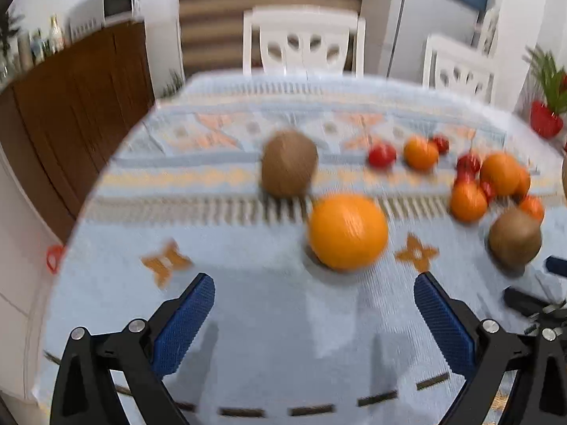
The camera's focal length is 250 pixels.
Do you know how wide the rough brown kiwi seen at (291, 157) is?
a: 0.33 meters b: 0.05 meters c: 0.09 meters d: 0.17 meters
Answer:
b
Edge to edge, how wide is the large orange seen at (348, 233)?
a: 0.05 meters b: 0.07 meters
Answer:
a
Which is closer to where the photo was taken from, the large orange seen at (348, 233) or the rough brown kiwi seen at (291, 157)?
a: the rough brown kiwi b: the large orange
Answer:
b
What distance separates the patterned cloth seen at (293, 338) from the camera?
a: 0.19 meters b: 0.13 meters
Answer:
b
